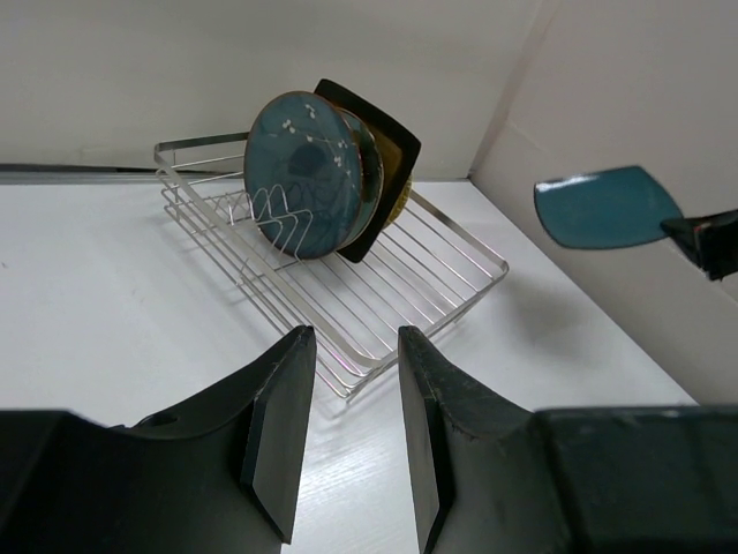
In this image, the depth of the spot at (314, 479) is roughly 43.2cm.
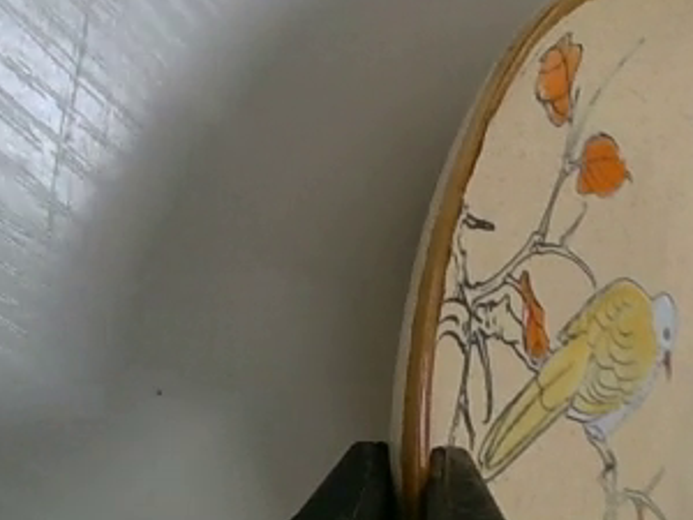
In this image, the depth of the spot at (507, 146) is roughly 16.6cm.
